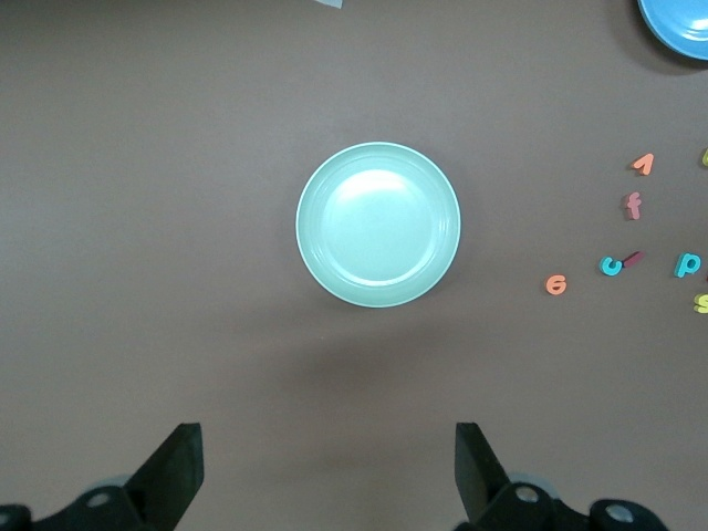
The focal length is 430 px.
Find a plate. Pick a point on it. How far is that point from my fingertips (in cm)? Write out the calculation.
Where the fingertips would meet: at (330, 432), depth ~ 16.4 cm
Plate: at (377, 224), depth ~ 52.9 cm
Forward = object depth - fingertip depth = 52.9 - 16.4 = 36.5 cm
Right of the fingertips ~ 3.5 cm
Down from the fingertips ~ -11.9 cm
Straight-line distance = sqrt(forward**2 + right**2 + down**2) = sqrt(36.5**2 + 3.5**2 + (-11.9)**2) = 38.6 cm
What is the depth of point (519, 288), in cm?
54.9
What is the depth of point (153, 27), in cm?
49.8
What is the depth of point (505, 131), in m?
0.520
